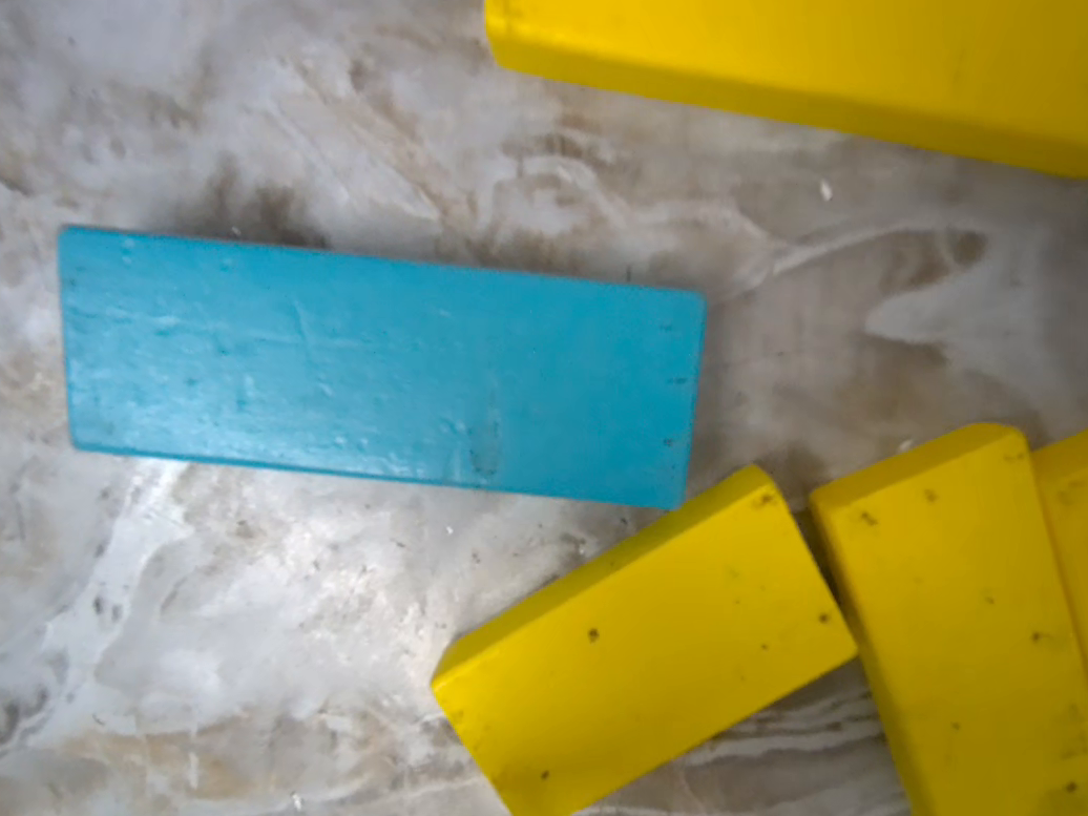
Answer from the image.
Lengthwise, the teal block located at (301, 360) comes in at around 3.5 inches.
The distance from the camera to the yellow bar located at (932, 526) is 4.1 inches.
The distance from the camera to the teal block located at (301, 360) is 3.9 inches.
